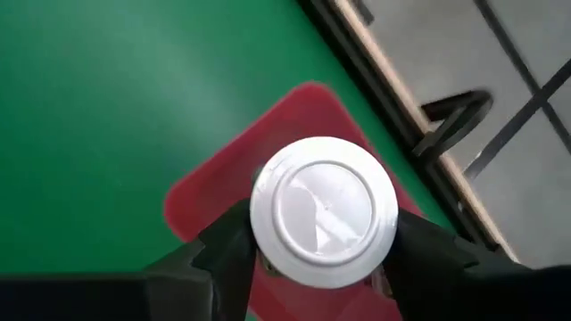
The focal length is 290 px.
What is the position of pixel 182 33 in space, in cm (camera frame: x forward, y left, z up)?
(22.7, 8.5, 10.2)

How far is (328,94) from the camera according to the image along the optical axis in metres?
0.184

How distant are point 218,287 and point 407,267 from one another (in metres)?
0.052

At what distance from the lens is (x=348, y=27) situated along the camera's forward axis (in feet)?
0.815

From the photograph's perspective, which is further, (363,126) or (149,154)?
(363,126)

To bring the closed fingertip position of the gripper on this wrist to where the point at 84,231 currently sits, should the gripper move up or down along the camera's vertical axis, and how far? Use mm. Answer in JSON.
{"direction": "down", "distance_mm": 31}

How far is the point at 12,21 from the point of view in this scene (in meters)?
0.197

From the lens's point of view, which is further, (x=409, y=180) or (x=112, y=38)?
(x=409, y=180)

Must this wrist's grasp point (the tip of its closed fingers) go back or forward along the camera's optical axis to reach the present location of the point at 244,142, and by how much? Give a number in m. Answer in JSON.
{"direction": "forward", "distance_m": 0.079}

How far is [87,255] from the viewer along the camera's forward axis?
20.4 centimetres

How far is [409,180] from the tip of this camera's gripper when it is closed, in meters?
0.195

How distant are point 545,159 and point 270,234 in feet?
6.622

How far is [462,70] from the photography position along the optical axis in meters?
1.399

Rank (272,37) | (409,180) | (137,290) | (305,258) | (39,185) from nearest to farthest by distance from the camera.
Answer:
(137,290) → (305,258) → (39,185) → (272,37) → (409,180)

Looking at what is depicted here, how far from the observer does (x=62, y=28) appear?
0.671ft

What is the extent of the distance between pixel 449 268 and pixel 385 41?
134.1 cm

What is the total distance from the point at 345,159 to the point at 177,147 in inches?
6.80

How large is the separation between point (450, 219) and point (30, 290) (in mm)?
304

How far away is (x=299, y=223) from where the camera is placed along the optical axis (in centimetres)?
8.2

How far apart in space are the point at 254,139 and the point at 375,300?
18.5 centimetres

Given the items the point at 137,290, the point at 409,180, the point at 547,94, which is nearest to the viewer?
the point at 137,290

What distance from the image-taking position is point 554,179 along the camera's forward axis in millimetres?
1559

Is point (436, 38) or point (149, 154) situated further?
point (436, 38)

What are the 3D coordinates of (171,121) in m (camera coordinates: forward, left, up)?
(0.223, 0.091, 0.031)

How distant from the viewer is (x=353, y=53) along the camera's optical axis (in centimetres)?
25.2

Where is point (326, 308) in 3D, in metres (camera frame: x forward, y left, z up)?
(0.251, -0.032, -0.128)

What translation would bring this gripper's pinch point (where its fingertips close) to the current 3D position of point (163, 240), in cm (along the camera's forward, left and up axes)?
(10.9, 10.6, -4.1)
